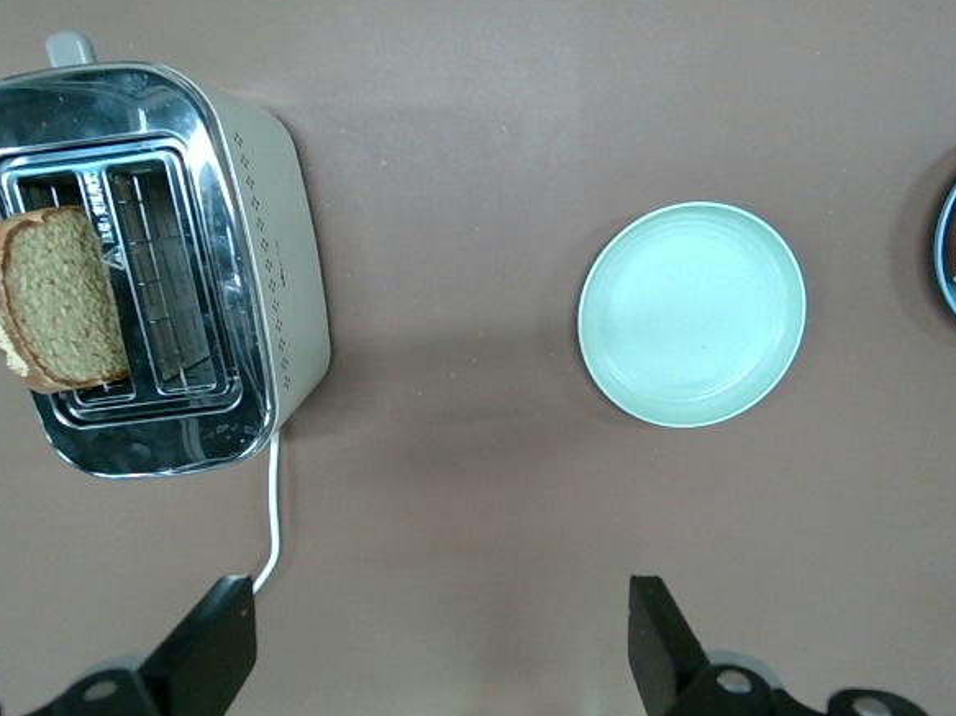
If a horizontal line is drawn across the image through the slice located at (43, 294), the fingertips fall below it.
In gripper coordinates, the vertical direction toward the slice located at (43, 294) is up.
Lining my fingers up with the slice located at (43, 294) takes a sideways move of 9.3 inches left.
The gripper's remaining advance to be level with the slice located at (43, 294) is 7.7 inches.
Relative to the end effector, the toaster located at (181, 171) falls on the left.
